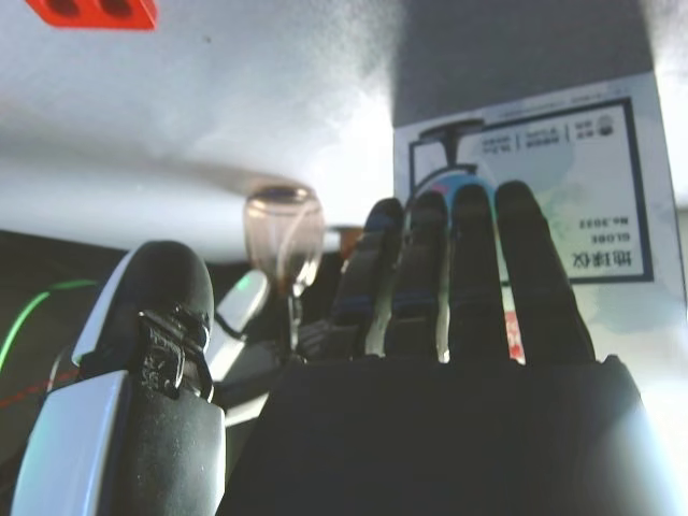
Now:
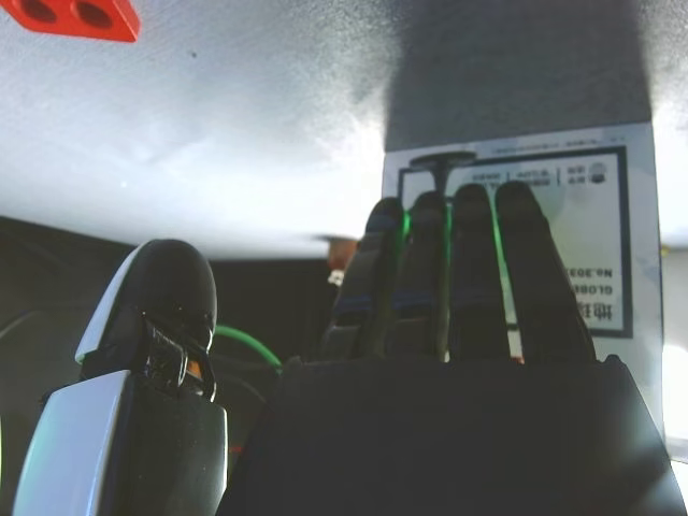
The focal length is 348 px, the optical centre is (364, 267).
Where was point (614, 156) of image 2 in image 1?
[620, 107]
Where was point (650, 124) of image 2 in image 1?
[653, 72]
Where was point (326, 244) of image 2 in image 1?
[337, 235]
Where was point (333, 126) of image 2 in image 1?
[342, 104]
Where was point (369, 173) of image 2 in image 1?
[377, 152]
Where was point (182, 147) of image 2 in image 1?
[194, 141]
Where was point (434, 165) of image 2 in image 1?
[444, 135]
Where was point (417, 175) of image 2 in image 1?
[427, 147]
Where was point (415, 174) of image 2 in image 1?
[425, 146]
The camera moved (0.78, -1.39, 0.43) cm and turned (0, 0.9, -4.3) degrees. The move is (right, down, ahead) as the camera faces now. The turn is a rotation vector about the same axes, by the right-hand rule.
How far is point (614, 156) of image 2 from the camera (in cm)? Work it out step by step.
In image 1: (620, 107)
Lens distortion: small
Without the rotation = (620, 107) rotated by (0, -0.9, 4.3) degrees = (623, 128)
Parallax in y = 128 − 156 = -28 px
Pixels from centre = 128 − 267 = -139 px
Depth = (focal length × move down − pixels from centre × move ahead) / parallax = (348 × (-1.39) − (-139) × 0.43) / (-28) = (-483.72 − (-59.77)) / (-28) = -423.95 / (-28) = 15.1 cm
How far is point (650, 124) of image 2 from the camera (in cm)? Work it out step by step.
In image 1: (653, 72)
Lens distortion: small
Without the rotation = (653, 72) rotated by (0, -0.9, 4.3) degrees = (657, 96)
Parallax in y = 96 − 124 = -28 px
Pixels from centre = 96 − 267 = -171 px
Depth = (focal length × move down − pixels from centre × move ahead) / parallax = (348 × (-1.39) − (-171) × 0.43) / (-28) = (-483.72 − (-73.53)) / (-28) = -410.19 / (-28) = 14.6 cm
